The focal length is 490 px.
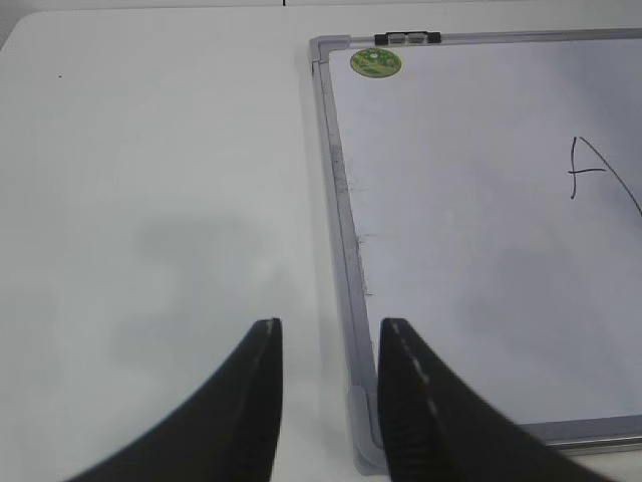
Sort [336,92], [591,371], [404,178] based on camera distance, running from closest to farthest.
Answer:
[591,371], [404,178], [336,92]

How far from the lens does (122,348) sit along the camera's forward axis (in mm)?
331

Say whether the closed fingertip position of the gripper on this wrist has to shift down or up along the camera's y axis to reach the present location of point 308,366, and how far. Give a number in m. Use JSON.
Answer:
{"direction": "down", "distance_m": 0.057}

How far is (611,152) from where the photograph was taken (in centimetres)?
45.6

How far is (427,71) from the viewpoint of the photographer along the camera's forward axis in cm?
54.1

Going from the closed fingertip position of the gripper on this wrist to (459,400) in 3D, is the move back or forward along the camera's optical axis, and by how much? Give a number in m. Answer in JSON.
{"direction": "back", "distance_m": 0.038}

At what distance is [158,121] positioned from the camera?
488mm

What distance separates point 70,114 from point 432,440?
1.697ft

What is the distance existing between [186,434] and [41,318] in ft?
1.072

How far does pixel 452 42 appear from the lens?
0.580 m

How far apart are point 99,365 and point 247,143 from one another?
0.765ft

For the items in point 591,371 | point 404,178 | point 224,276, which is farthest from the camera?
point 404,178

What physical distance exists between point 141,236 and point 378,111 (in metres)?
0.256

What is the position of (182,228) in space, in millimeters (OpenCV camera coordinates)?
(-112, 3, 399)

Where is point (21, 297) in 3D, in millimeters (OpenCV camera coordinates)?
(-214, 53, 356)

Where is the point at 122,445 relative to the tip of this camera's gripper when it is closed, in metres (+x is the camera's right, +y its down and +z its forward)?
(-0.119, 0.094, 0.171)

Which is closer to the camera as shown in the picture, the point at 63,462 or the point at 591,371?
the point at 63,462

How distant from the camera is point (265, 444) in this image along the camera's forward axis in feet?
0.316

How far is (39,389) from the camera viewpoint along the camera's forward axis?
313 mm

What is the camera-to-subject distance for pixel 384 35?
23.16 inches

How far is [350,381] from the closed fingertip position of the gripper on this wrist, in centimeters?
20.5

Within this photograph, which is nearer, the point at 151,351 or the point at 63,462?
the point at 63,462

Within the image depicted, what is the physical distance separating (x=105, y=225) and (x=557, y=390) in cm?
34.9

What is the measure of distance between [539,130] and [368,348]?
0.289 m

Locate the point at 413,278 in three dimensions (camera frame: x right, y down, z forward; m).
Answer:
(0.069, 0.040, 0.366)

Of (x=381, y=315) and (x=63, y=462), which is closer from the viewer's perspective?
(x=63, y=462)

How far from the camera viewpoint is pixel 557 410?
0.304 metres
